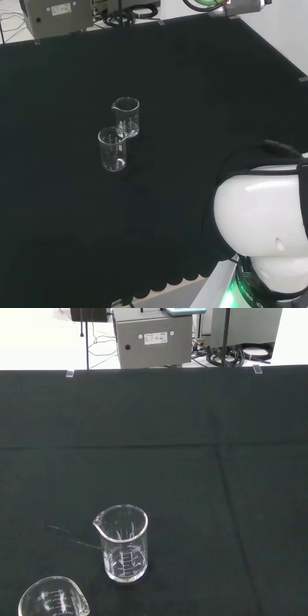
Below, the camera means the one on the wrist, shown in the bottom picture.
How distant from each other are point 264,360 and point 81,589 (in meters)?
2.04

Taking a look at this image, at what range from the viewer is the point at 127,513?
55.4cm

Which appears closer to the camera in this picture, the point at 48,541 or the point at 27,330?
the point at 48,541

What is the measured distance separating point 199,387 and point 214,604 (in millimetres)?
593

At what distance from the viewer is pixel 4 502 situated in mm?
691

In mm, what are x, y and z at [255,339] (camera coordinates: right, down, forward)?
(593, -722, 2307)

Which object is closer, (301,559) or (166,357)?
(301,559)

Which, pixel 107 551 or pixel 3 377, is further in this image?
pixel 3 377

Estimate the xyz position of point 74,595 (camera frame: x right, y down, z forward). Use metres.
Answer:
(-0.092, 0.156, 0.462)

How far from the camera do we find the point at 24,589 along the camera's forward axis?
56.0 cm

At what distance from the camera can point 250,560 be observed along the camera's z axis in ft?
1.95

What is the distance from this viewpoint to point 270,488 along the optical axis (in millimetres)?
711

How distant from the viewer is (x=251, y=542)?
0.62m

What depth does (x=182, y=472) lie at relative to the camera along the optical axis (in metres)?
0.75

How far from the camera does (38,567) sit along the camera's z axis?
1.931 ft

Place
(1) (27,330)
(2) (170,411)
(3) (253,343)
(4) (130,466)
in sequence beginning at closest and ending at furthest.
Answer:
(4) (130,466) → (2) (170,411) → (3) (253,343) → (1) (27,330)

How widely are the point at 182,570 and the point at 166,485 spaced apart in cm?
18.3

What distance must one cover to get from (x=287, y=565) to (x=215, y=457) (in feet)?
0.87

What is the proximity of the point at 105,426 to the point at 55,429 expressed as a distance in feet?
0.35

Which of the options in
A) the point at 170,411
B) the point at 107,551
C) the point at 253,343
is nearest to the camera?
the point at 107,551

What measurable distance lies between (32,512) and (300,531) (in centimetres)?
44.6

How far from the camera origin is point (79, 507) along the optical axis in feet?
2.23

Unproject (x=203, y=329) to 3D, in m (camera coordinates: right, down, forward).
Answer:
(0.297, -0.792, 2.349)
